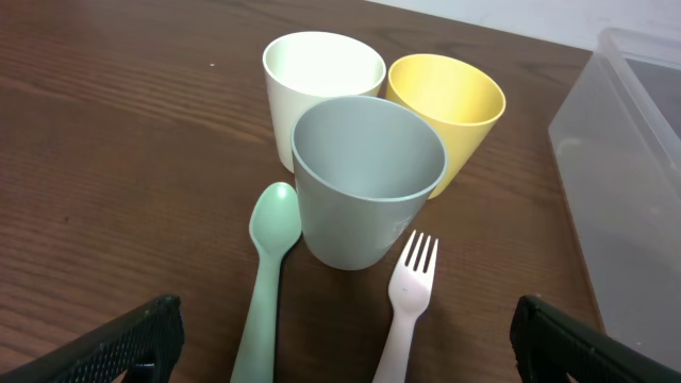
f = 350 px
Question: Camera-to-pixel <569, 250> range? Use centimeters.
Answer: Pixel <569, 250> sits about 25.1cm away.

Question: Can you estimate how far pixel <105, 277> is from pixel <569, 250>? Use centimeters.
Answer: Just about 30.5cm.

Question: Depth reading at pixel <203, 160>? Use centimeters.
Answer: Pixel <203, 160> sits about 26.0cm away.

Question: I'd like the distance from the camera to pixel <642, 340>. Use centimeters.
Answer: Approximately 18.2cm.

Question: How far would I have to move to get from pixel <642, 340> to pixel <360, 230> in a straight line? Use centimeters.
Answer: roughly 16.3cm

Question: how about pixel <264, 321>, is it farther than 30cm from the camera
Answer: nope

